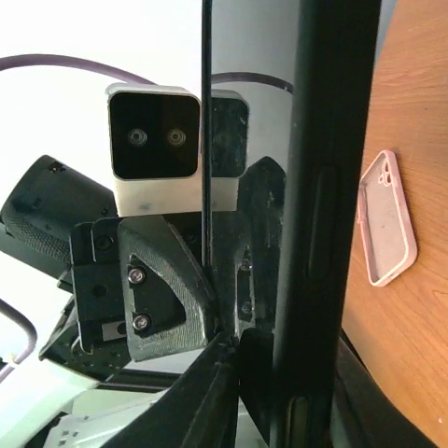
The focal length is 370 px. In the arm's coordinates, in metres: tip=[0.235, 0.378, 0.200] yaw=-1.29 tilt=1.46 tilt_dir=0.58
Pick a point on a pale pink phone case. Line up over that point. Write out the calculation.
Pale pink phone case: pixel (384, 218)
Spot straight below the gripper: right of the picture
Error right in the picture: about -0.153 m
Error up in the picture: about 0.247 m
Picture right, in the arm's axes = (cos(yaw), sin(yaw)) = (cos(-1.29), sin(-1.29)) = (0.277, -0.961)
Picture up, in the arm's axes = (-sin(yaw), cos(yaw)) = (0.961, 0.277)
Move = error right * picture right + error up * picture up = -0.153 * (0.277, -0.961) + 0.247 * (0.961, 0.277) = (0.195, 0.215) m
New position = tip + move = (0.235, 0.378) + (0.195, 0.215) = (0.430, 0.593) m
Distance to move = sqrt(0.195^2 + 0.215^2) = 0.290 m
Lined up before the move (within 0.02 m)? 0.290 >= 0.02, so no
